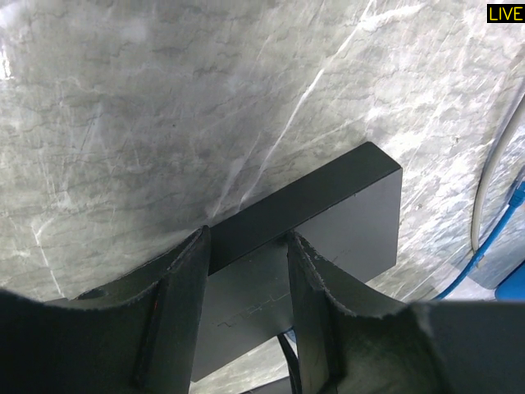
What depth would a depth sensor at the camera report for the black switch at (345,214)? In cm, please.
15.6 centimetres
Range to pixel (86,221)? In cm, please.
13.0 centimetres
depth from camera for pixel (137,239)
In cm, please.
14.7 centimetres
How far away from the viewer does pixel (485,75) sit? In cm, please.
17.4 centimetres
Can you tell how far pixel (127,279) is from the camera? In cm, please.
8.8 centimetres
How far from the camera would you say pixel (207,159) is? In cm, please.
13.5 centimetres
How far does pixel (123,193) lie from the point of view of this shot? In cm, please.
12.8 centimetres
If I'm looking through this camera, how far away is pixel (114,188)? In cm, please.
12.5 centimetres
